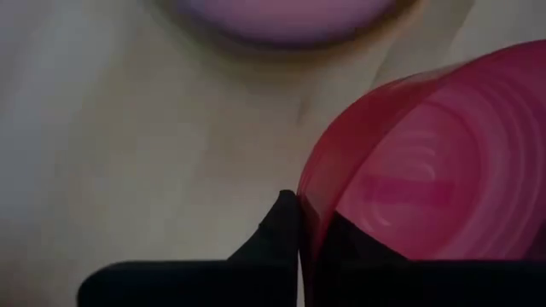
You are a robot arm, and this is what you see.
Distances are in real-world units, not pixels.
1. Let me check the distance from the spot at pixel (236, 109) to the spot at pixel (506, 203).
About 17.0 centimeters
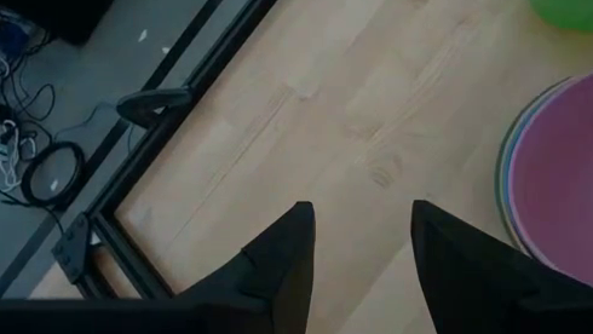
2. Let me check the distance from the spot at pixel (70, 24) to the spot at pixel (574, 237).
About 217.8 centimeters
